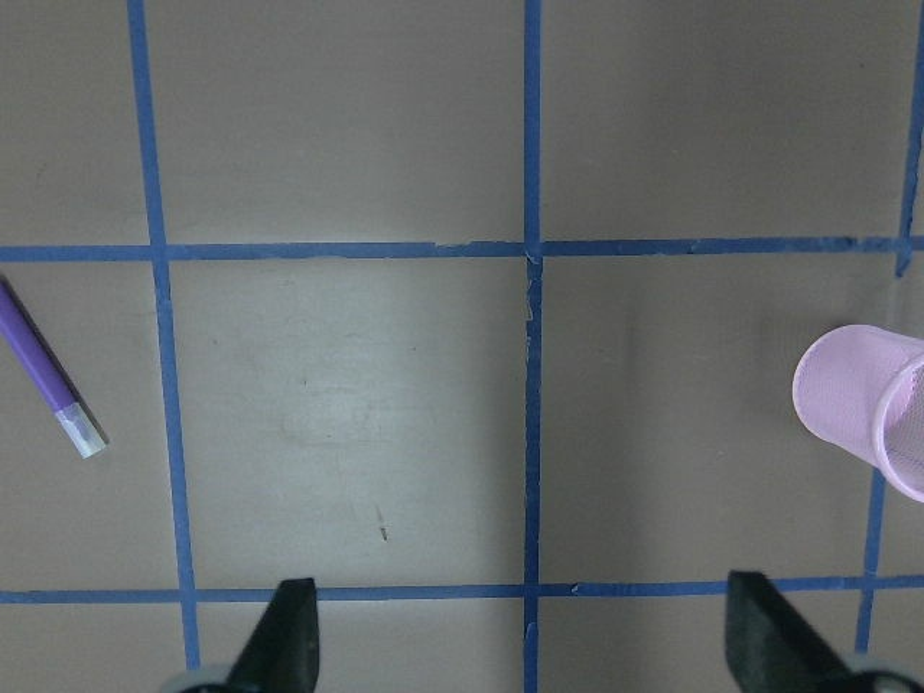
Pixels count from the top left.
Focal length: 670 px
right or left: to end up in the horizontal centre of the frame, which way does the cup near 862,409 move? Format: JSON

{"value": "left"}

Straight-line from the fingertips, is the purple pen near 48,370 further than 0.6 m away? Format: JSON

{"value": false}

